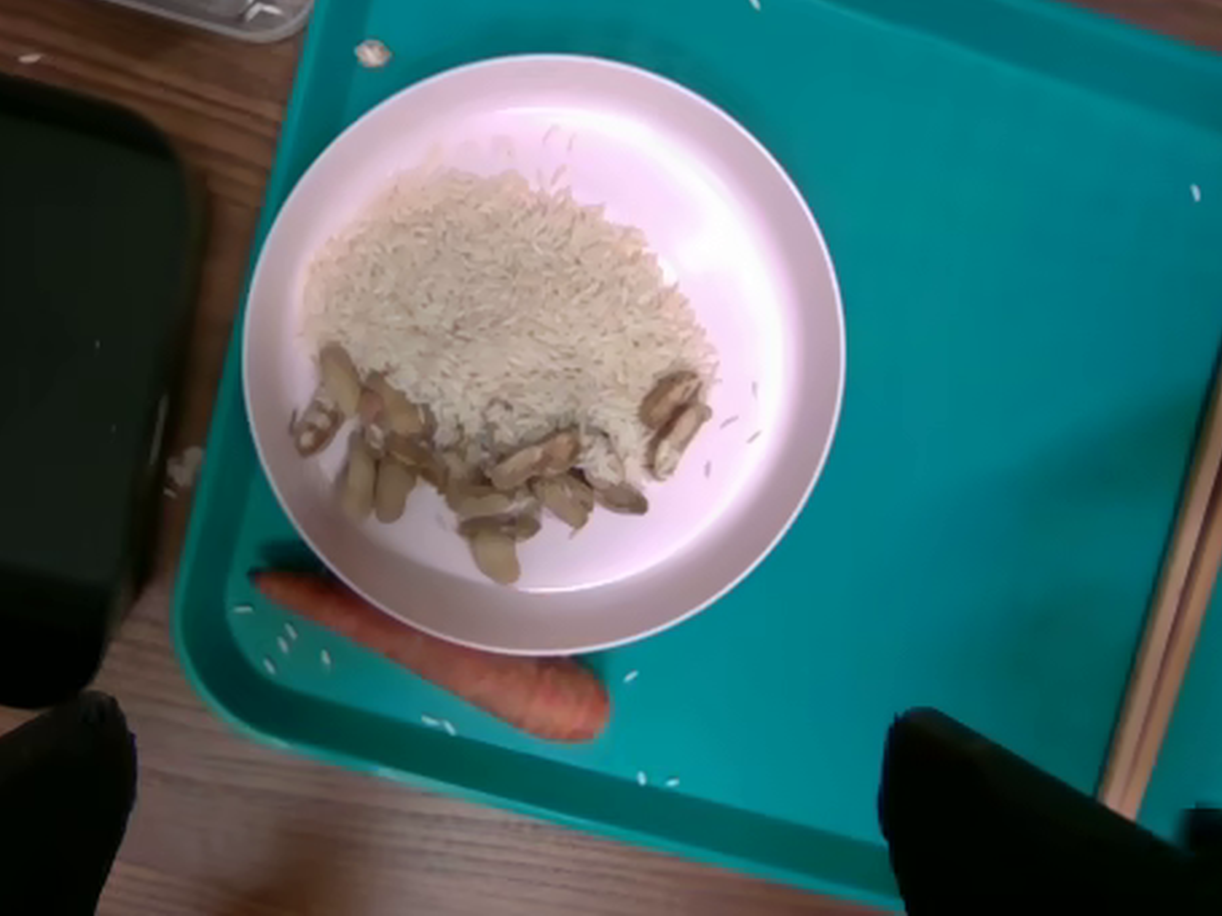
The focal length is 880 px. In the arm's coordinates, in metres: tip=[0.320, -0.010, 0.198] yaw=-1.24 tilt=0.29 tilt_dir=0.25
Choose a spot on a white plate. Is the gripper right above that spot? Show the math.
White plate: at (527, 114)
Spot straight below the gripper: (493, 441)
Error right in the image: about 0.009 m
Error up in the image: about 0.101 m
Image right, in the arm's axes = (cos(yaw), sin(yaw)) = (cos(-1.24), sin(-1.24)) = (0.325, -0.946)
Image up, in the arm's axes = (-sin(yaw), cos(yaw)) = (0.946, 0.325)
Move = error right * image right + error up * image up = 0.009 * (0.325, -0.946) + 0.101 * (0.946, 0.325) = (0.098, 0.024) m
Target = tip + move = (0.320, -0.010) + (0.098, 0.024) = (0.418, 0.014) m
Length of the move = sqrt(0.098^2 + 0.024^2) = 0.101 m
Lined up (within 0.02 m)? 0.101 >= 0.02, so no
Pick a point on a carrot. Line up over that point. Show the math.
Carrot: at (541, 691)
Spot straight below the gripper: (493, 441)
Error right in the image: about 0.015 m
Error up in the image: about -0.085 m
Image right, in the arm's axes = (cos(yaw), sin(yaw)) = (cos(-1.24), sin(-1.24)) = (0.325, -0.946)
Image up, in the arm's axes = (-sin(yaw), cos(yaw)) = (0.946, 0.325)
Move = error right * image right + error up * image up = 0.015 * (0.325, -0.946) + (-0.085) * (0.946, 0.325) = (-0.076, -0.042) m
Target = tip + move = (0.320, -0.010) + (-0.076, -0.042) = (0.244, -0.052) m
Length of the move = sqrt((-0.076)^2 + (-0.042)^2) = 0.087 m
Lined up to begin with (within 0.02 m)? 0.087 >= 0.02, so no
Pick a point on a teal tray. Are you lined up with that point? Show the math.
Teal tray: at (1035, 154)
Spot straight below the gripper: (493, 441)
Error right in the image: about 0.174 m
Error up in the image: about 0.093 m
Image right, in the arm's axes = (cos(yaw), sin(yaw)) = (cos(-1.24), sin(-1.24)) = (0.325, -0.946)
Image up, in the arm's axes = (-sin(yaw), cos(yaw)) = (0.946, 0.325)
Move = error right * image right + error up * image up = 0.174 * (0.325, -0.946) + 0.093 * (0.946, 0.325) = (0.145, -0.134) m
Target = tip + move = (0.320, -0.010) + (0.145, -0.134) = (0.465, -0.144) m
Length of the move = sqrt(0.145^2 + (-0.134)^2) = 0.197 m
Lined up (within 0.02 m)? 0.197 >= 0.02, so no
